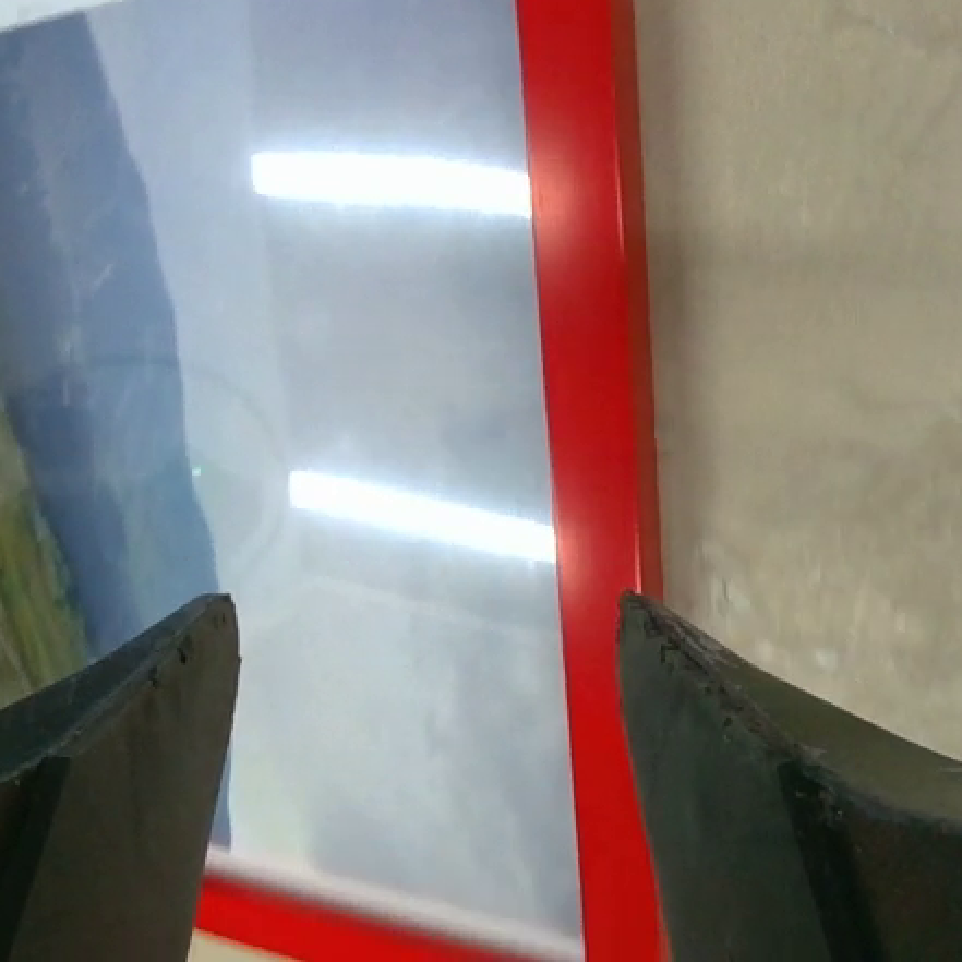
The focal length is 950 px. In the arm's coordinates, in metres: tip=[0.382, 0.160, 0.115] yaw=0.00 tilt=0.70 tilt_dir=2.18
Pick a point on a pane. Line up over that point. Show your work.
Pane: pixel (88, 269)
Spot straight below the gripper: (590, 477)
Offset right in the image ≈ -0.159 m
Offset up in the image ≈ 0.044 m
Image right, in the arm's axes = (cos(yaw), sin(yaw)) = (cos(0.00), sin(0.00)) = (1.000, 0.000)
Image up, in the arm's axes = (-sin(yaw), cos(yaw)) = (0.000, 1.000)
Move = offset right * image right + offset up * image up = -0.159 * (1.000, 0.000) + 0.044 * (0.000, 1.000) = (-0.159, 0.044) m
New position = tip + move = (0.382, 0.160) + (-0.159, 0.044) = (0.223, 0.204) m
Distance to move = sqrt((-0.159)^2 + 0.044^2) = 0.165 m
Lined up before moving (within 0.02 m)? 0.165 >= 0.02, so no
